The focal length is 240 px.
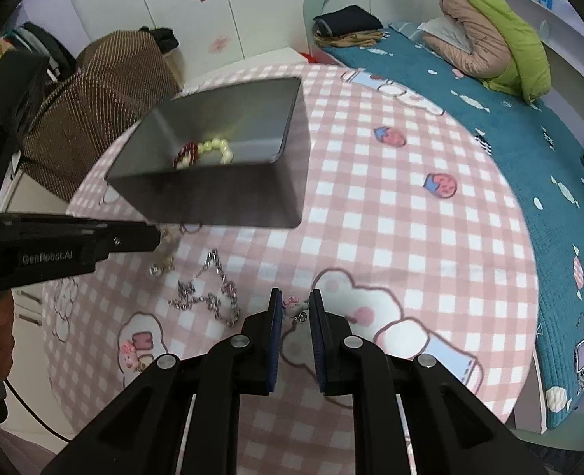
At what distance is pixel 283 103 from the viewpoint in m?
0.174

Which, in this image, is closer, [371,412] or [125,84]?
[371,412]

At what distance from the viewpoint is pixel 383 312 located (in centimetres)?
13.5

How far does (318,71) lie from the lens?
0.889 ft

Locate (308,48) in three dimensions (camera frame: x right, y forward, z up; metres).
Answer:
(0.091, 1.087, 1.109)

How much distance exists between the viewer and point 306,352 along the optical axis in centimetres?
13.2

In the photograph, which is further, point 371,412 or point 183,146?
point 183,146

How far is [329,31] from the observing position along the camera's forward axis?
803 millimetres

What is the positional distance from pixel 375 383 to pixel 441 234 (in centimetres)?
13.1

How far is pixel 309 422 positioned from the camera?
11.2cm

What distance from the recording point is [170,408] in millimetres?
50

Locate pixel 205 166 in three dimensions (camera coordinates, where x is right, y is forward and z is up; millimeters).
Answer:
(-46, 118, 37)

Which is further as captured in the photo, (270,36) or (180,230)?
(270,36)

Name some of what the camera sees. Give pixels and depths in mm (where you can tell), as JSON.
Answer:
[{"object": "round table", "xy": [411, 217], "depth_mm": 159}, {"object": "small pink charm", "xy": [295, 306], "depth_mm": 146}, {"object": "brown dotted bag", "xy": [97, 100]}, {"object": "teal-covered bed", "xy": [509, 111]}]

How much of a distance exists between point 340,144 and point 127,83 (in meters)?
0.716

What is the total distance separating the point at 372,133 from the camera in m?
0.202

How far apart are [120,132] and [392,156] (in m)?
0.692

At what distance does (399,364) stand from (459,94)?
102.7cm
